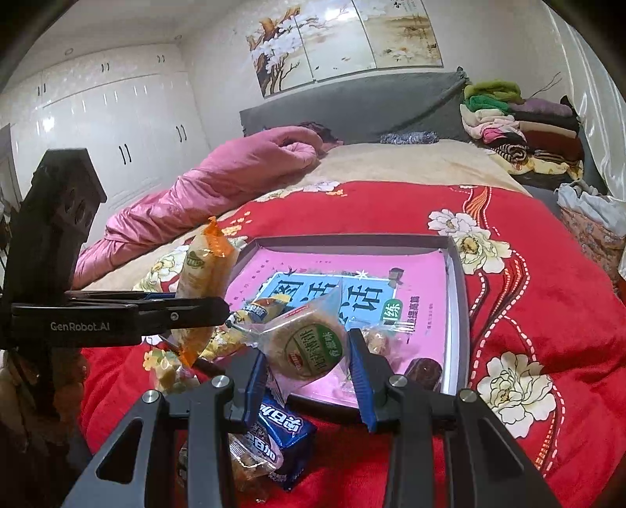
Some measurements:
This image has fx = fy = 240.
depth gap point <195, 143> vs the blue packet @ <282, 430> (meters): 2.255
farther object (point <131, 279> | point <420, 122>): point <420, 122>
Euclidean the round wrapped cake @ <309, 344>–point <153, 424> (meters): 0.072
